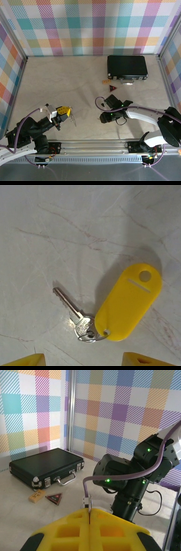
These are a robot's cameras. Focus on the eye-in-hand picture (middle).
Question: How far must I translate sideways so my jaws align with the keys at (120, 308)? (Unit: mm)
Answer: 21 mm right or so.

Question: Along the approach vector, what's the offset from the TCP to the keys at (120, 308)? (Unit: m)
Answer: The keys at (120, 308): 0.020 m.

